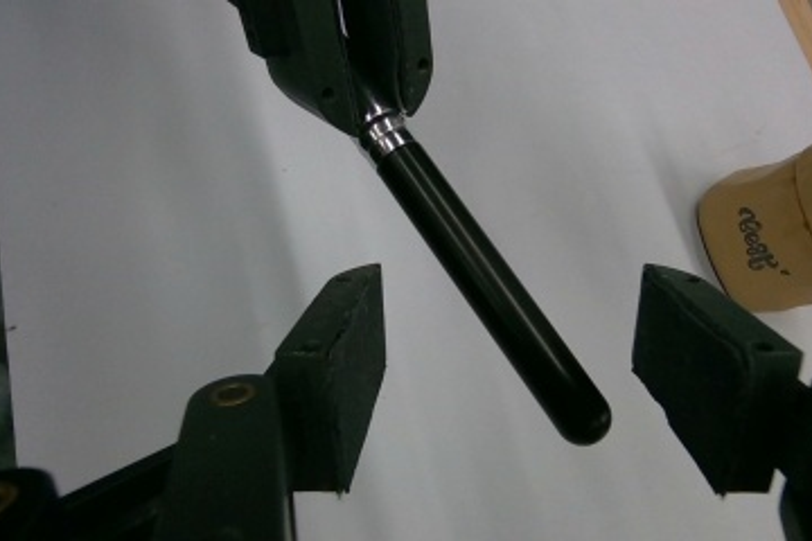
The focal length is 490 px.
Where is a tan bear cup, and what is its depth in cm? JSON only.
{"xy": [801, 249], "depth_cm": 22.8}
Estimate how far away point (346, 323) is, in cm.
7.8
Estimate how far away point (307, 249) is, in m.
0.194
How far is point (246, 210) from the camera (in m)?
0.190
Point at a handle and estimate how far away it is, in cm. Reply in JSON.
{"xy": [562, 388], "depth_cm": 10.0}
